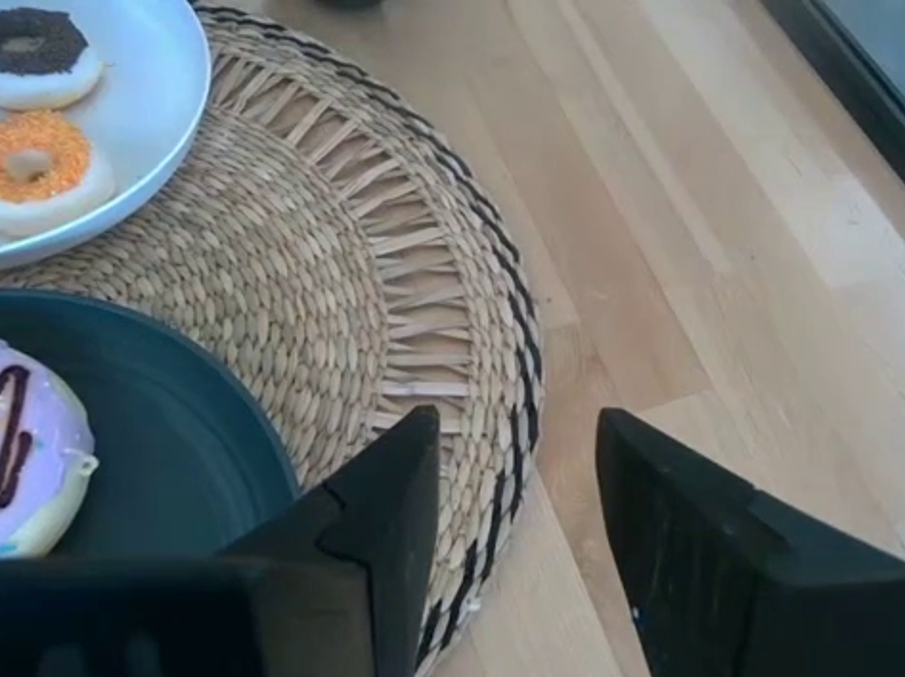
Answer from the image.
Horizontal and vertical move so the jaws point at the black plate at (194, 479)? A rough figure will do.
10cm to the left / 6cm down
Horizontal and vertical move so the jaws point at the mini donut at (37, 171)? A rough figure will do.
17cm to the left / 3cm up
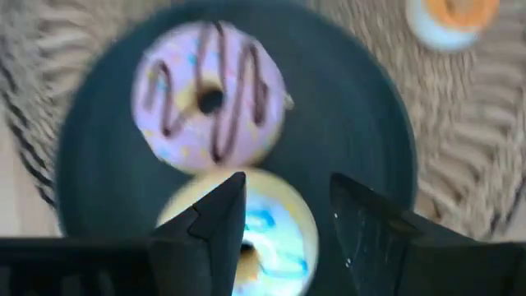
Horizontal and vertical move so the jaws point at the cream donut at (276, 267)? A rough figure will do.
0cm to the left / 5cm down
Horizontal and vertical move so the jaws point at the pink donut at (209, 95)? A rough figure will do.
4cm to the left / 3cm up
